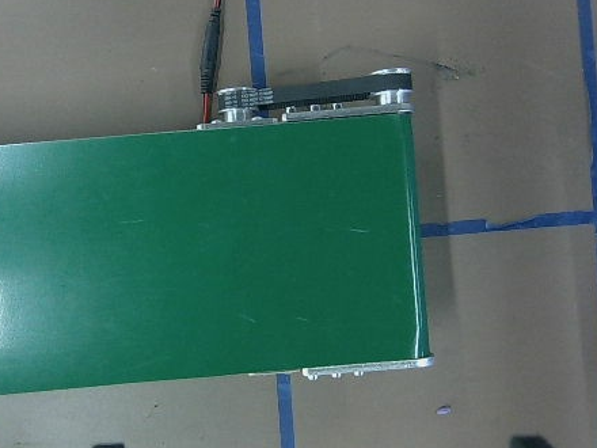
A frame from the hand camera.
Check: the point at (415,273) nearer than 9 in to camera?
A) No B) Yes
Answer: A
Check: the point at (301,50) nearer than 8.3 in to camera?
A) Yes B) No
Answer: B
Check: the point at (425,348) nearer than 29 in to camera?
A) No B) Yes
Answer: B
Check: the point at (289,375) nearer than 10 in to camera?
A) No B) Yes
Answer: A
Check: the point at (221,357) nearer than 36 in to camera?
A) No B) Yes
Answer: B
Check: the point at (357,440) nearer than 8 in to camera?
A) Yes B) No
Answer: B
